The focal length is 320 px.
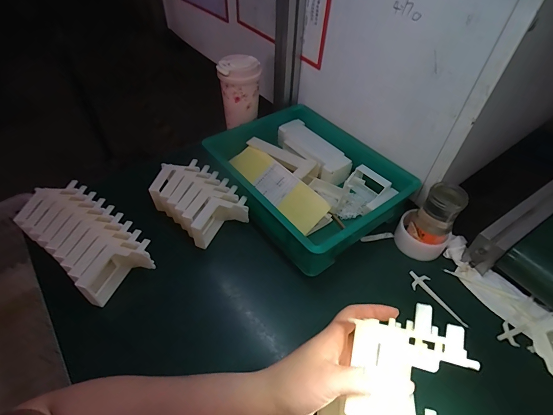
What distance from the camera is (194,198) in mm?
572

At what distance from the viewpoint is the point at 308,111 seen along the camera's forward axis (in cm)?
75.2

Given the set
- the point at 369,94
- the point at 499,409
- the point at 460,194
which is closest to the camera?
the point at 499,409

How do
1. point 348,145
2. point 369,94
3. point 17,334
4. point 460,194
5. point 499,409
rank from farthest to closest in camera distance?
point 17,334, point 348,145, point 369,94, point 460,194, point 499,409

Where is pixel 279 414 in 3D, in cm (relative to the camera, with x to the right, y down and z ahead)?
(0.2, 16.9, 25.7)

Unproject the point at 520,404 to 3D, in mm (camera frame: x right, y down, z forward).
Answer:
(315, 254, 407)

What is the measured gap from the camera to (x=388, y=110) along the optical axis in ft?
1.858

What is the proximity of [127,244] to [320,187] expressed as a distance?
38.2cm

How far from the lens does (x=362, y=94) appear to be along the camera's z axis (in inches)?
23.85

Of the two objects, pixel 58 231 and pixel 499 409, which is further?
pixel 58 231

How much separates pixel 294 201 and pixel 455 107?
29.6cm

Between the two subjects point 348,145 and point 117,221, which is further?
point 348,145

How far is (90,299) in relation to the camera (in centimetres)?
46.4

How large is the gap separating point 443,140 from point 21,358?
1098mm

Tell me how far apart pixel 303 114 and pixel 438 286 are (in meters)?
0.471

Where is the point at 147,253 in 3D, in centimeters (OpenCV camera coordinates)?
(-19.6, 7.1, 48.1)

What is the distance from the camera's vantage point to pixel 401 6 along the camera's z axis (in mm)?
481

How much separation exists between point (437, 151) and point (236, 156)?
39.1cm

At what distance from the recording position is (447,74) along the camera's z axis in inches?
18.43

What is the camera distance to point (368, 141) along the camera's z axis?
2.056 feet

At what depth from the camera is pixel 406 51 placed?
504 millimetres

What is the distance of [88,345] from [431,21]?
26.19 inches

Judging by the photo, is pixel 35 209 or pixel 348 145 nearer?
pixel 35 209
